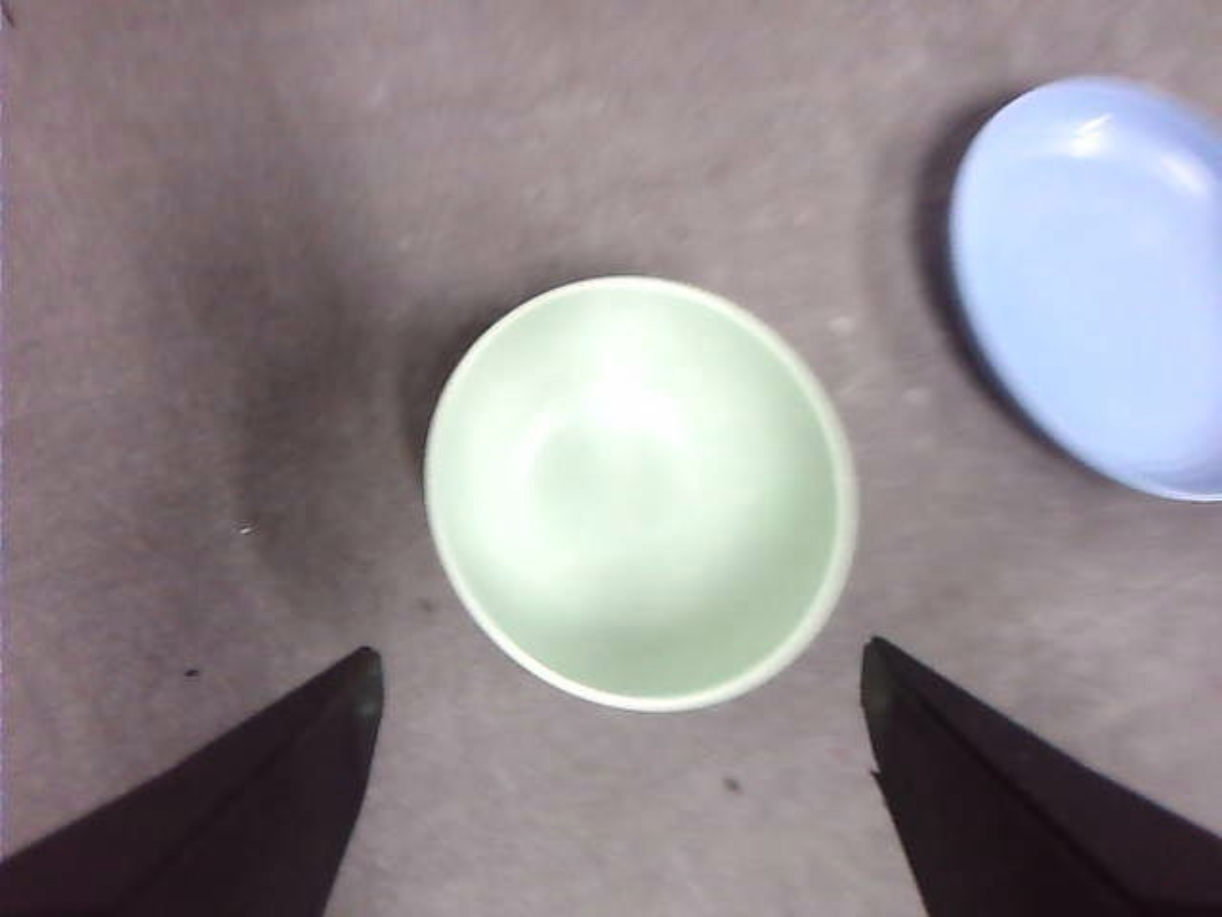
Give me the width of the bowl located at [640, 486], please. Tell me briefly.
Around 13.9 cm across.
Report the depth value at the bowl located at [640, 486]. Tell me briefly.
32.2 cm, roughly.
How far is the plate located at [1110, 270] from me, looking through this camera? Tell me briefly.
The depth is 40.3 cm.
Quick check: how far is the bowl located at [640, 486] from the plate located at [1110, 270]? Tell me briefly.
Roughly 25.2 cm in a straight line.
